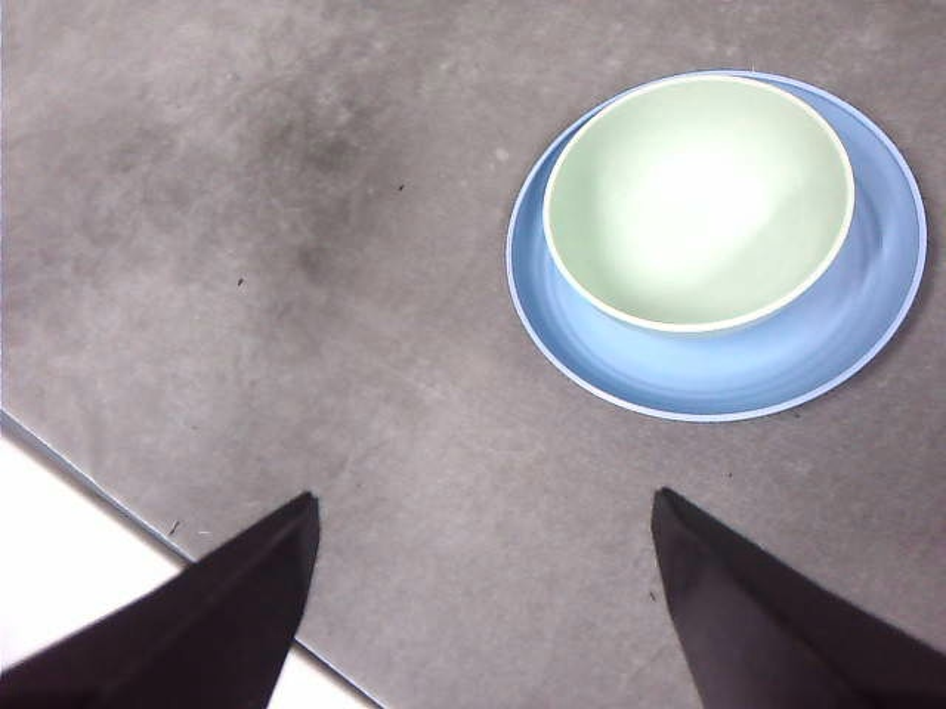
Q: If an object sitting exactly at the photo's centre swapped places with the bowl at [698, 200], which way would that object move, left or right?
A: right
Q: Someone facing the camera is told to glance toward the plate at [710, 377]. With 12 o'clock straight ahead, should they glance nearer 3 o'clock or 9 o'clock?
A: 9 o'clock
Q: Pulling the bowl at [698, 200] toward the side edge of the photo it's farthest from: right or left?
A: left
